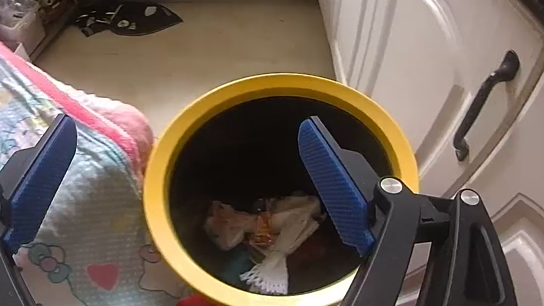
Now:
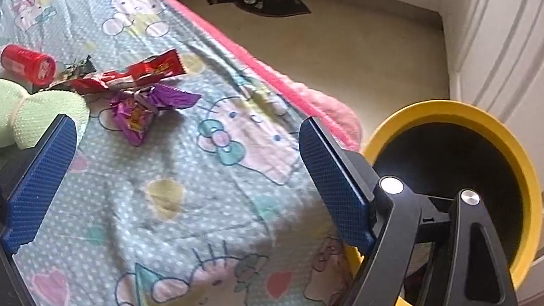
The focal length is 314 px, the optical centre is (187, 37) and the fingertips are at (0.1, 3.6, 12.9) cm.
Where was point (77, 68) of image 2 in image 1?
out of view
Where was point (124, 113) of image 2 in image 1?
out of view
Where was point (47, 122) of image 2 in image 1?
out of view
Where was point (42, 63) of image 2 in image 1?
out of view
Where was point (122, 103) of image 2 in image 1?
out of view
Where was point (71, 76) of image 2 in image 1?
out of view
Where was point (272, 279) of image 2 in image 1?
[92, 270]
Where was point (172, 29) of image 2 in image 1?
out of view
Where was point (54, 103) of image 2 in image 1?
out of view
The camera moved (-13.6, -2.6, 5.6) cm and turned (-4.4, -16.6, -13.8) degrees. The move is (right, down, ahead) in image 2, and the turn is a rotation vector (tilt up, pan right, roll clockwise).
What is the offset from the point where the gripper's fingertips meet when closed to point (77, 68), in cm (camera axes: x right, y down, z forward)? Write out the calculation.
In image 1: out of view, so can't triangulate
Depth ≈ 32.3 cm
Right of the camera ≈ -11.8 cm
Down from the camera ≈ 3.3 cm
From the fingertips = (right, down, depth) − fingertips = (-11.8, 3.3, 32.3) − (0.1, 3.6, 12.9) = (-11.9, -0.3, 19.4) cm
Would the fingertips close on that exact spot? no
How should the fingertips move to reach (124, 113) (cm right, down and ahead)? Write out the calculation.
In image 1: out of view, so can't triangulate
Depth ≈ 27.2 cm
Right of the camera ≈ -5.7 cm
Down from the camera ≈ 6.8 cm
From the fingertips = (right, down, depth) − fingertips = (-5.7, 6.8, 27.2) − (0.1, 3.6, 12.9) = (-5.8, 3.2, 14.3) cm
Would the fingertips close on that exact spot? no
